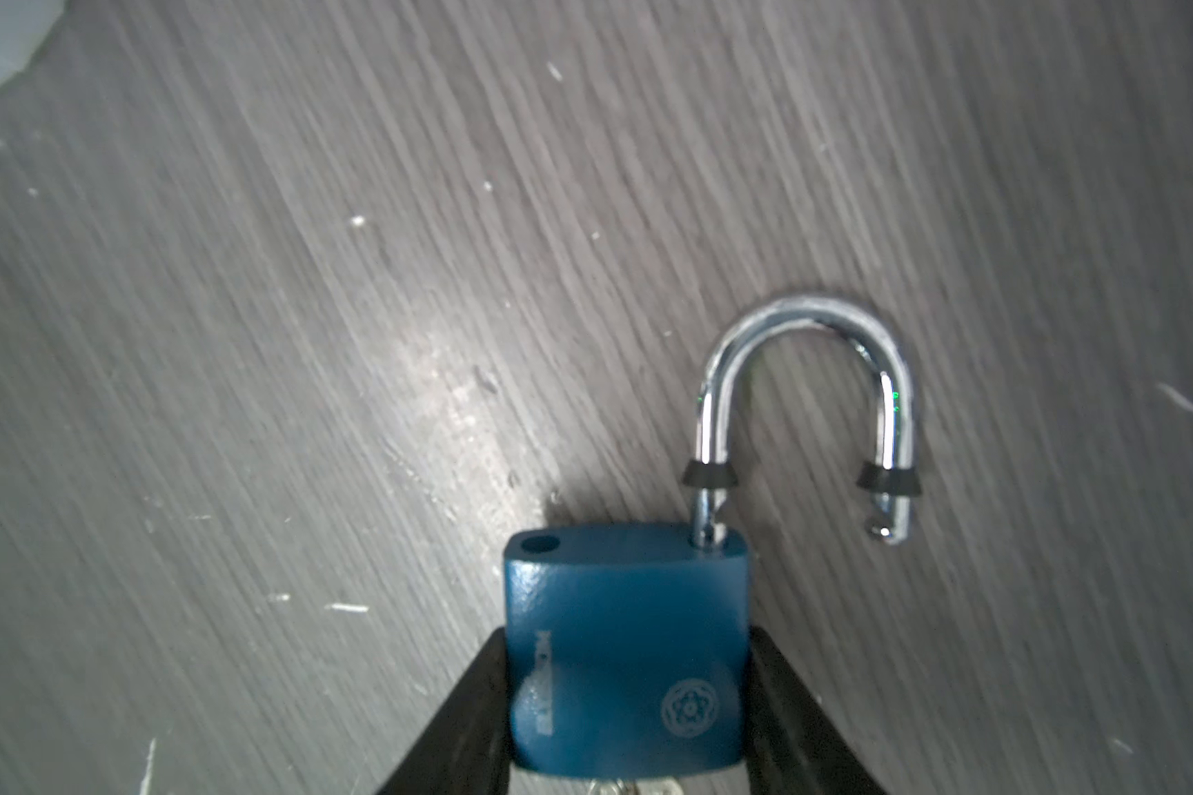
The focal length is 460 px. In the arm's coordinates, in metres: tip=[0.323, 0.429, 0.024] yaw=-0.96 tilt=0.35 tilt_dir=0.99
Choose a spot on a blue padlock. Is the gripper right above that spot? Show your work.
Blue padlock: pixel (627, 590)
Where the gripper would land: (628, 649)
Gap right in the image ≈ 0.002 m
Gap up in the image ≈ 0.020 m
Image right, in the arm's axes = (cos(yaw), sin(yaw)) = (cos(-0.96), sin(-0.96)) = (0.574, -0.819)
Image up, in the arm's axes = (-sin(yaw), cos(yaw)) = (0.819, 0.574)
Move = gap right · image right + gap up · image up = 0.002 · (0.574, -0.819) + 0.020 · (0.819, 0.574) = (0.018, 0.010) m
Target = tip + move = (0.323, 0.429) + (0.018, 0.010) = (0.341, 0.439) m
Length of the move = √(0.018² + 0.010²) = 0.021 m
Lined up (within 0.02 m)? 0.021 ≥ 0.02, so no
